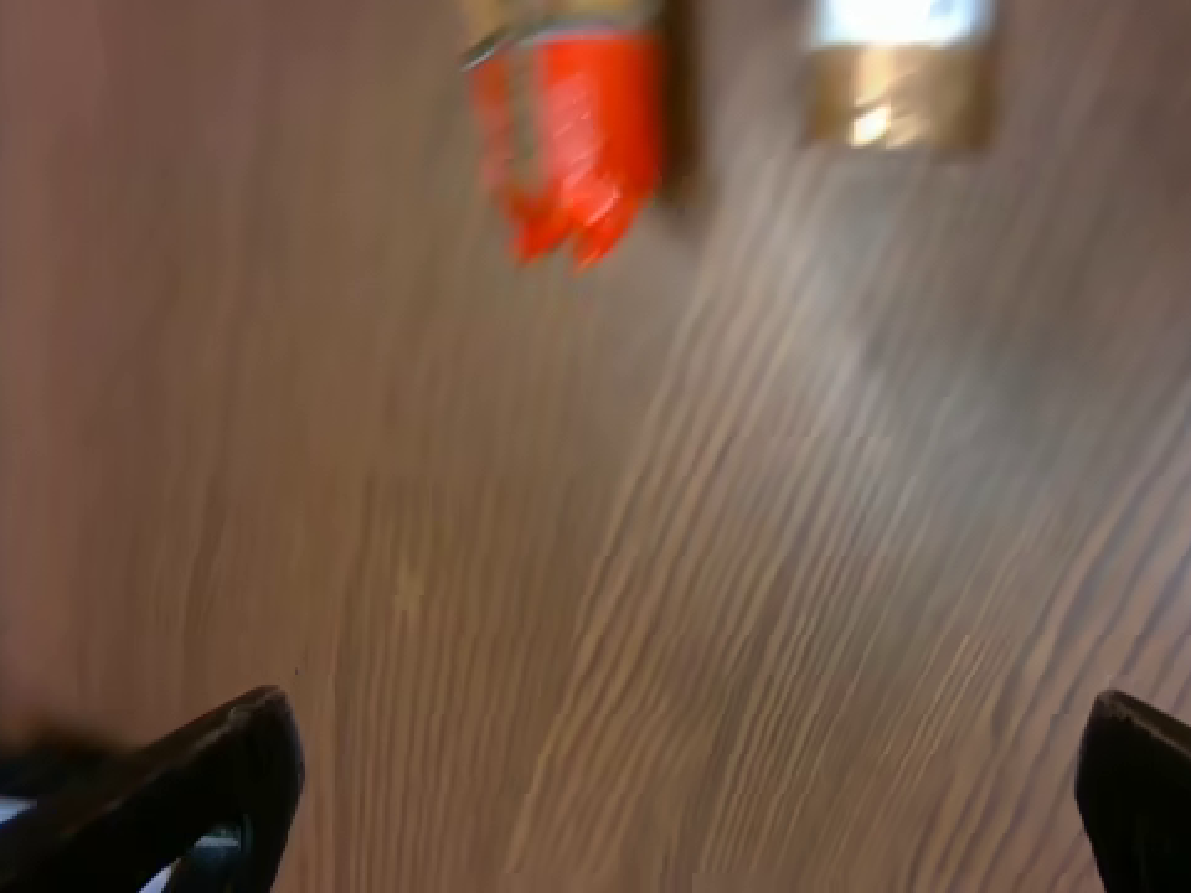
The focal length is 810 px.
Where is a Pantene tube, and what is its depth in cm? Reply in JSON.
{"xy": [899, 50], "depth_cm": 25.3}
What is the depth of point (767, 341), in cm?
29.5
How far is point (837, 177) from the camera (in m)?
0.273
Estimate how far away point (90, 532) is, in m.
0.450
